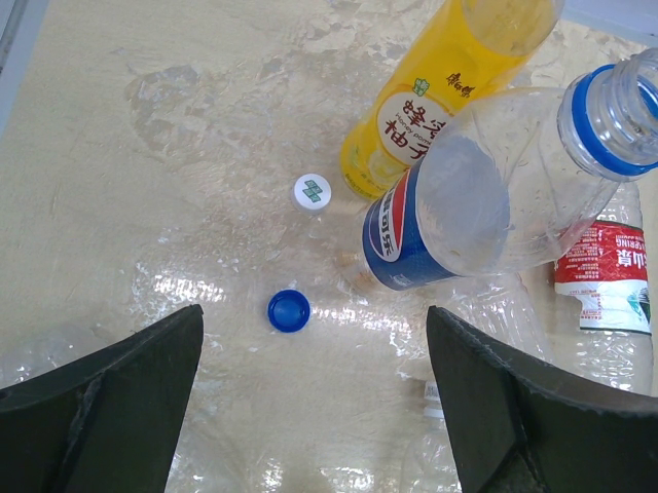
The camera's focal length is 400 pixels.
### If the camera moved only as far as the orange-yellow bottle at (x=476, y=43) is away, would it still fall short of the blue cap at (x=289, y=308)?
yes

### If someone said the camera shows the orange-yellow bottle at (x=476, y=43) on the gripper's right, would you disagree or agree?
agree

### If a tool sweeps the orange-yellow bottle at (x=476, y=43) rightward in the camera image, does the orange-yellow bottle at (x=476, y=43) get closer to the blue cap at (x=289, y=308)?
no

